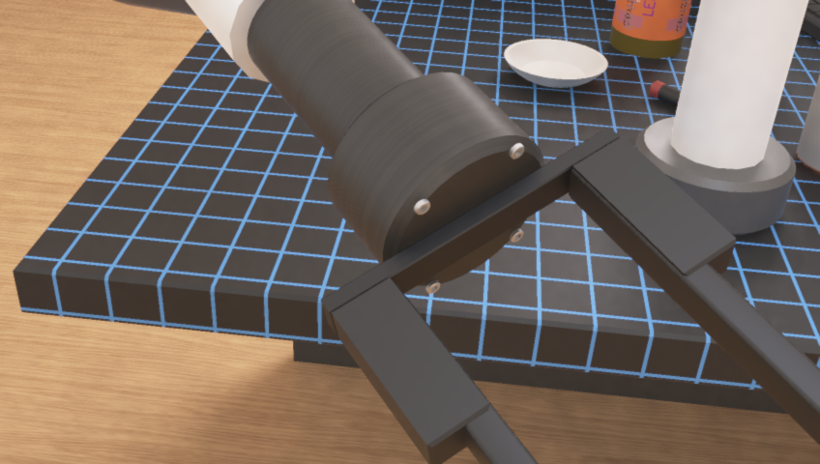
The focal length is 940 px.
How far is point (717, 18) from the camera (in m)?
0.494
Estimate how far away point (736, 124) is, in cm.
51.4
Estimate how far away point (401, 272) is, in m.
0.279
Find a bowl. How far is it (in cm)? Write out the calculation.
Pixel: (555, 62)
Opposite edges: (504, 56), (603, 70)
Span in pixels = √((603 − 504)² + (70 − 56)²) = 100 px
Physical span ≈ 7.4 cm
Depth = focal length × physical span / span in pixels = 940 × 7.4 / 100 = 69.6 cm
